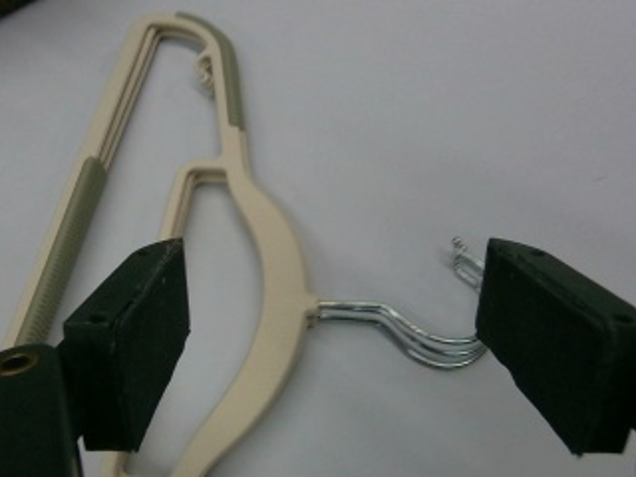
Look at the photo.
[INFO] the surface at (438, 249) distance to camera: 21 cm.
[INFO] farther item, the surface at (525, 400) vs the surface at (485, 307): The surface at (525, 400).
[INFO] further back: the surface at (102, 219) or the surface at (507, 324): The surface at (102, 219).
[INFO] foreground pick, the surface at (521, 122) vs the surface at (40, 324): The surface at (40, 324).
[INFO] estimated 3D distance, the surface at (521, 122) to the surface at (102, 219): 24 cm.
[INFO] range the surface at (438, 249) to the surface at (40, 324): 19 cm.
[INFO] the surface at (525, 400) to the surface at (485, 307) dist: 9 cm.
